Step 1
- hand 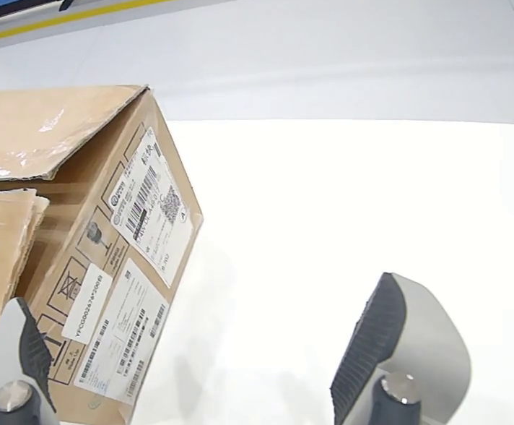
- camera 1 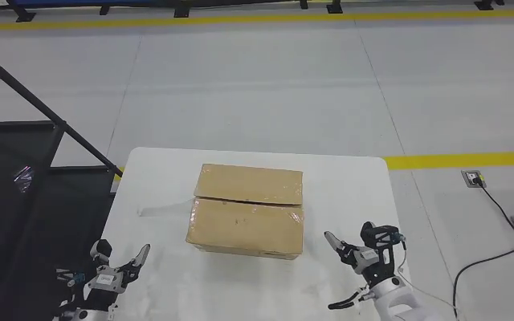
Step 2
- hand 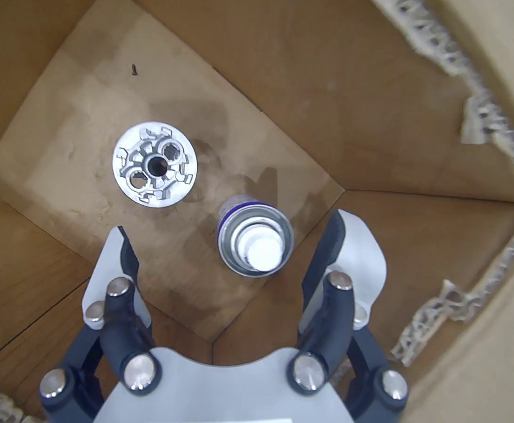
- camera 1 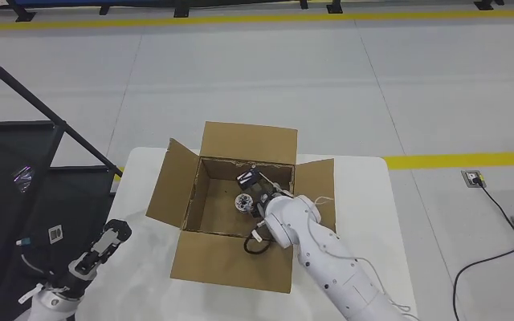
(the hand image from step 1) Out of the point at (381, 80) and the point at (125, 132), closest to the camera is the point at (125, 132).
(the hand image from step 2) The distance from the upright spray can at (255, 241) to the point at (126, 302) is 6 cm.
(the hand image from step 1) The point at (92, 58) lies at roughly 191 cm from the camera.
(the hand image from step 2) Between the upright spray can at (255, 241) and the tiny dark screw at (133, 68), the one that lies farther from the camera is the tiny dark screw.
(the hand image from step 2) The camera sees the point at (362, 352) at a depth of 8 cm.
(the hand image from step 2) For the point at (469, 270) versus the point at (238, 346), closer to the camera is the point at (469, 270).
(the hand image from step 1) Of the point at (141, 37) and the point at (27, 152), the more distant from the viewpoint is the point at (141, 37).
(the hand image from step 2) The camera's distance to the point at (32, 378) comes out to 10 cm.
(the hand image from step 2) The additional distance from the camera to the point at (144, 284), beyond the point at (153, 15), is 5 cm.
